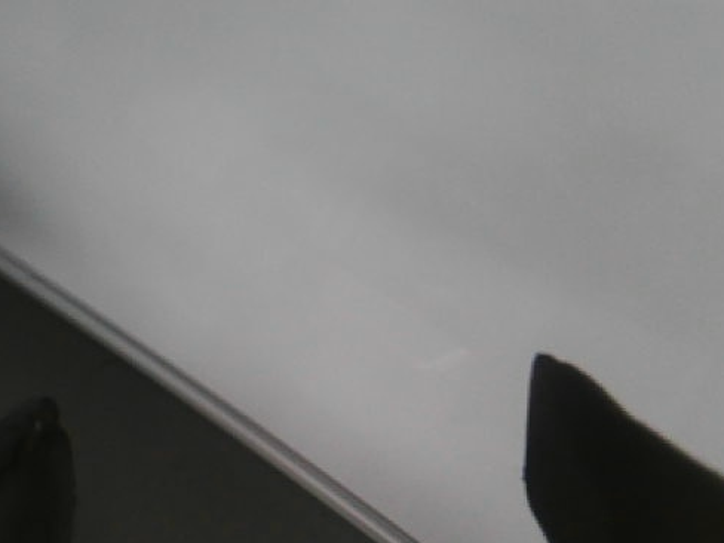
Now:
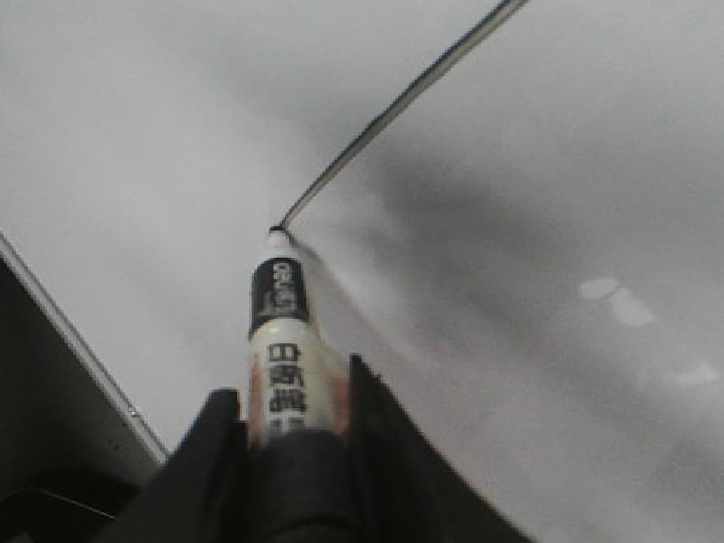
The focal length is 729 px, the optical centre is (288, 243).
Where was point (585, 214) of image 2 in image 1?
out of view
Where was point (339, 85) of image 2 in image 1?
out of view
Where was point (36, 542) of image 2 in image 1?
out of view
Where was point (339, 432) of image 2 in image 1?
on the gripper
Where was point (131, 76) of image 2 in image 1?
out of view
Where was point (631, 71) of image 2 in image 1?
out of view
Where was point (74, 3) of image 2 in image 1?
out of view
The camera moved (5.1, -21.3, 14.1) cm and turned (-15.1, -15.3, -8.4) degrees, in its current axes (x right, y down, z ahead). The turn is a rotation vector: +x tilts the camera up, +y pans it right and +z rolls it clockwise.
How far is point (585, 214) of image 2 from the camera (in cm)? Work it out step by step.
Match in image 1: out of view, so can't triangulate
Depth by eye ≈ 14.3 cm
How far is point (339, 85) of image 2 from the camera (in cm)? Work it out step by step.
Match in image 1: out of view, so can't triangulate
Depth by eye ≈ 17.7 cm
